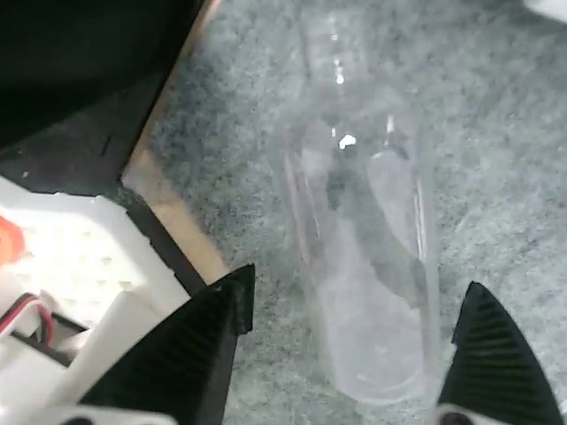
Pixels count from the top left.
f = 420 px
Pixel (309, 274) sits deeper in the scene than pixel (494, 316), by 2.3 inches.
Subtracting the depth of pixel (102, 412) from that of pixel (23, 397) gives 2.1 inches.
The straight-line distance between pixel (368, 203) and pixel (23, 397) is 4.8 inches.
The estimated depth of pixel (368, 203) from the camera is 5.6 inches.
The vector from pixel (309, 274) to pixel (102, 412) has a length of 3.8 inches.
